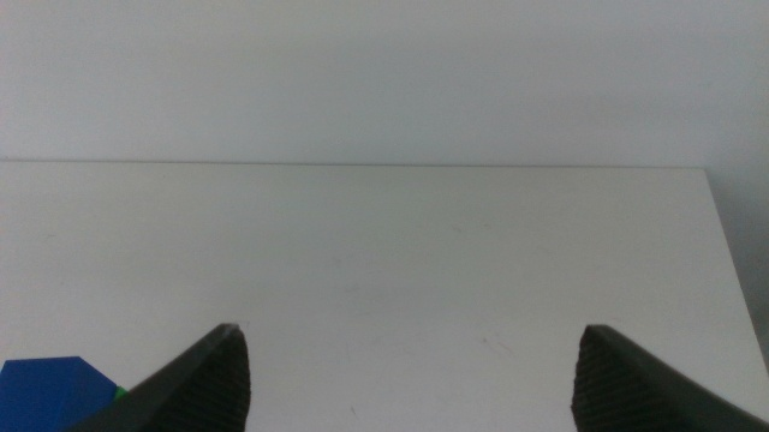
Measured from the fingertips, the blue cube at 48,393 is 0.32 m away.
